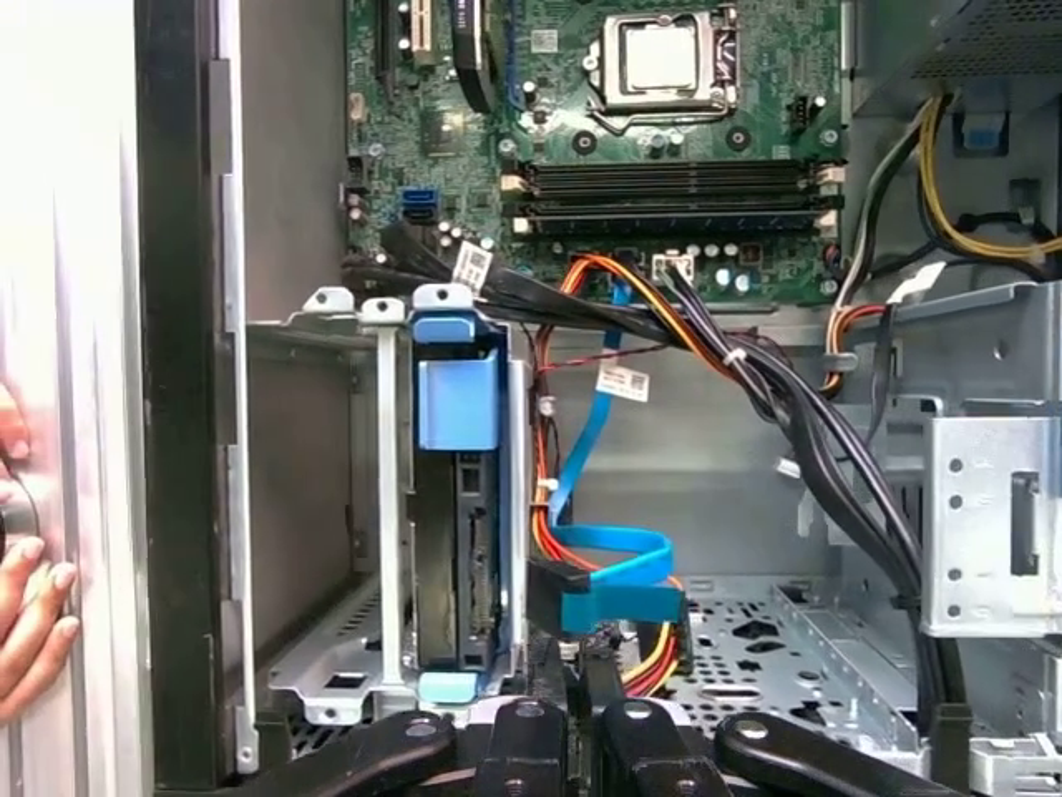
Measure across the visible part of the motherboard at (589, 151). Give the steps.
True span ≈ 24.4 cm
Edges: (349, 151), (843, 151)
Span in the image = 843 - 349 = 494 px
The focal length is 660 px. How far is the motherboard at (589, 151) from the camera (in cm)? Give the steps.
Depth = focal length × true span / span in the image = 660 × 24.4 / 494 = 32.6 cm
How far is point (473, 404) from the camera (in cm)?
19.2
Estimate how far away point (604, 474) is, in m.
0.348
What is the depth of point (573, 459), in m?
0.292
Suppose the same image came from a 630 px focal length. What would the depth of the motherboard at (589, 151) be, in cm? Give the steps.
Depth = focal length × true span / span in the image = 630 × 24.4 / 494 = 31.1 cm
